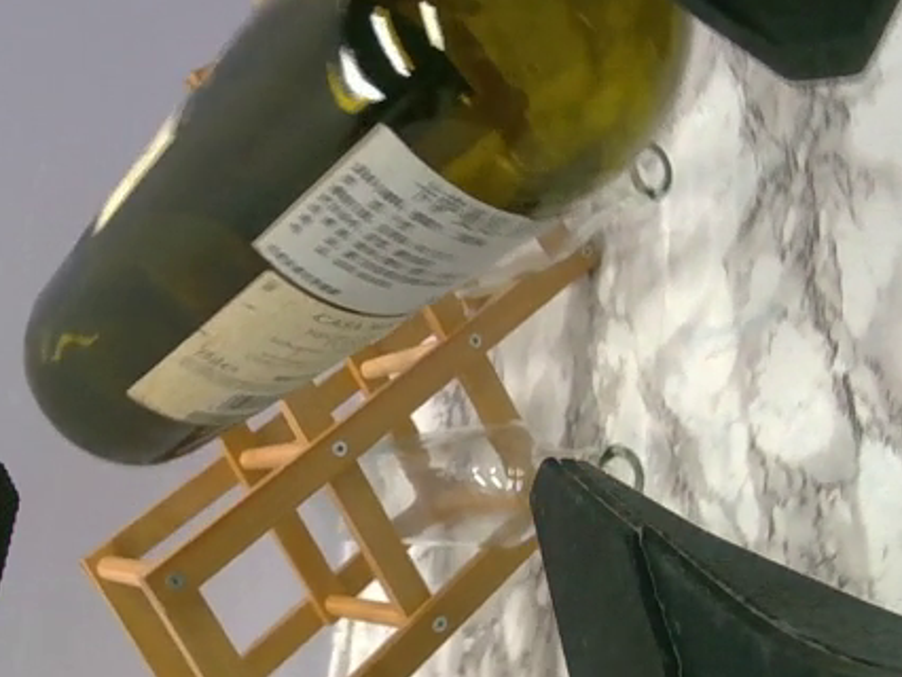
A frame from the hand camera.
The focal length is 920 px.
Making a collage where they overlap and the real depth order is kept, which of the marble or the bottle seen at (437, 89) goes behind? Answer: The marble.
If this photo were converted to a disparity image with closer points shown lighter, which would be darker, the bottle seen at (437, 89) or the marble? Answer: The marble.
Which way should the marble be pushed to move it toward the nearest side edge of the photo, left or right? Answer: Right.
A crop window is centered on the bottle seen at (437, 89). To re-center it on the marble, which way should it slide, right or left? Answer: Right.
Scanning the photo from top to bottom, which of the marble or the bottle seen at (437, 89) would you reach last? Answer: The marble.
